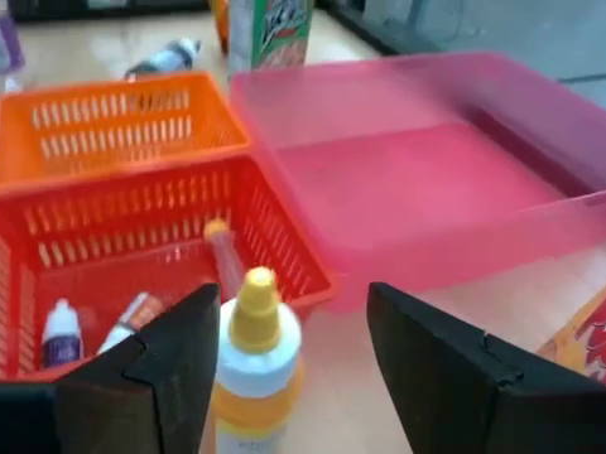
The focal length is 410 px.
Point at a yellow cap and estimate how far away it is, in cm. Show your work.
Location: (255, 317)
Edge pixels: (234, 310), (277, 310)
Apparent size = 277 - 234 = 43 px
Physical size ≈ 1.1 cm
Depth = focal length · physical size / apparent size = 410 · 1.1 / 43 = 10.5 cm
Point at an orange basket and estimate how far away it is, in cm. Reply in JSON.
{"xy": [78, 131], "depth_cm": 31.3}
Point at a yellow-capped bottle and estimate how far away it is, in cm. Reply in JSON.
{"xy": [260, 367], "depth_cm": 11.1}
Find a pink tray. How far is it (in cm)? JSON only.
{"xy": [455, 172], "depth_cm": 34.1}
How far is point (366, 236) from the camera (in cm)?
28.4
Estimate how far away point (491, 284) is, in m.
0.260
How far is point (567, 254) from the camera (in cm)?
28.1
